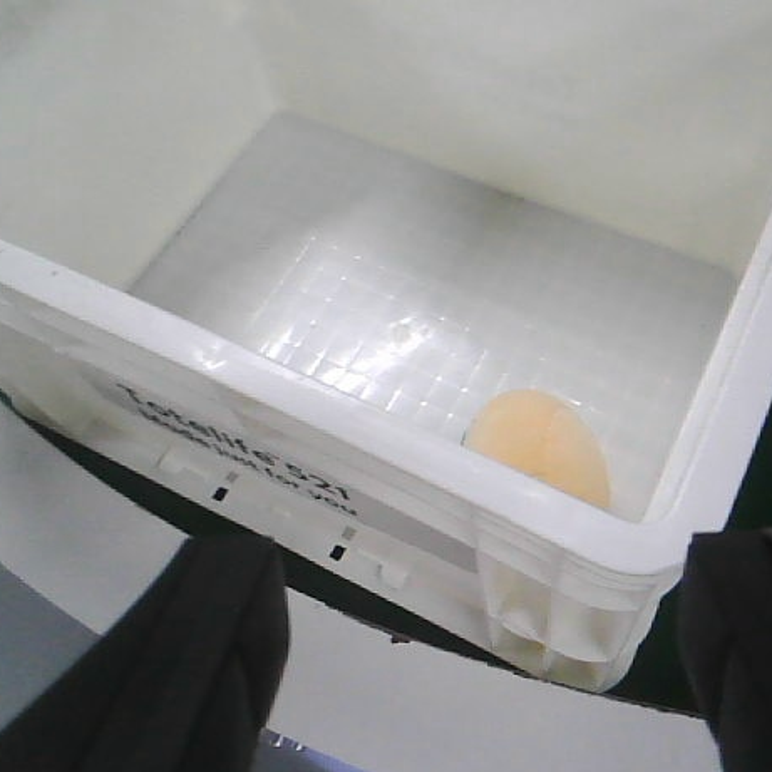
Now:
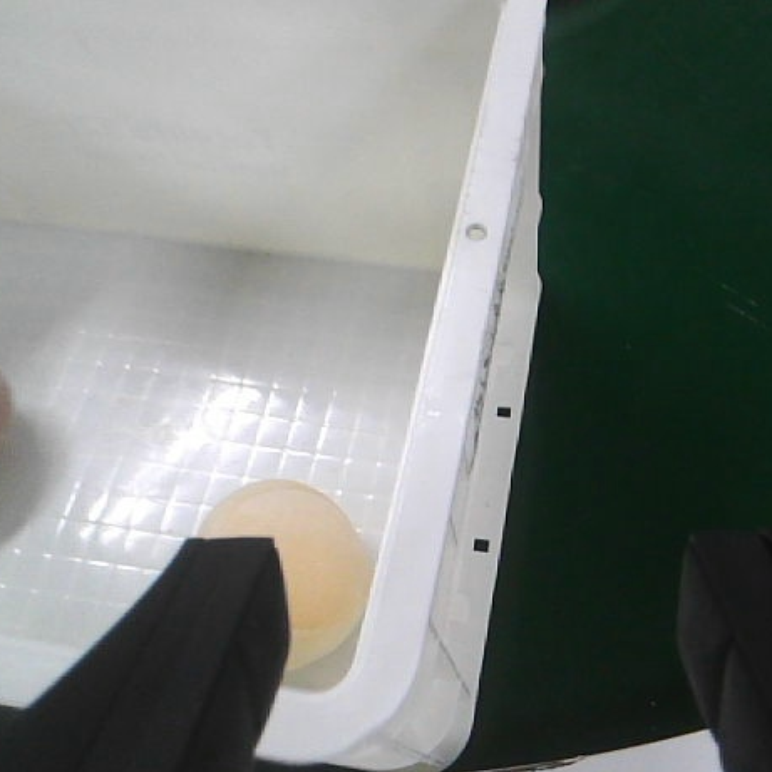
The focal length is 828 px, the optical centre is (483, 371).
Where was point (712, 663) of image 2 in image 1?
on the gripper
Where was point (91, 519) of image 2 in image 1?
[325, 382]
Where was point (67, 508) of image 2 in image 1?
[311, 369]
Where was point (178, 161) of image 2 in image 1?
[474, 96]
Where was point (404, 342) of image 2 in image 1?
[631, 307]
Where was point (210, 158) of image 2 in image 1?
[504, 99]
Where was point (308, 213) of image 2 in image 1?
[574, 169]
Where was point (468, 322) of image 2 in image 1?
out of view
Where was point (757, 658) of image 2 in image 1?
on the gripper
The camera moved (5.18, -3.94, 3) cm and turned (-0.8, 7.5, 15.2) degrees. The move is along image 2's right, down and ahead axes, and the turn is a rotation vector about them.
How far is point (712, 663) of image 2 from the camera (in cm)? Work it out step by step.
In image 1: it moves with the camera, so can't triangulate
Estimated depth ~ 9.4 cm
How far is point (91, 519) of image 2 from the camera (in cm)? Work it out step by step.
In image 1: (325, 382)
Lens distortion: small
Corrected for the turn = (325, 382) rotated by (0.8, -7.5, -15.2) degrees = (218, 428)
Shift in x = 218 - 91 = 127 px
Pixels from centre = 218 - 483 = -265 px
Depth = (focal length * move right - pixels from centre * move ahead) / shift = (828 * 5.18 - (-265) * 3) / 127 = (4289.04 - (-795)) / 127 = 5084.04 / 127 = 40.0 cm
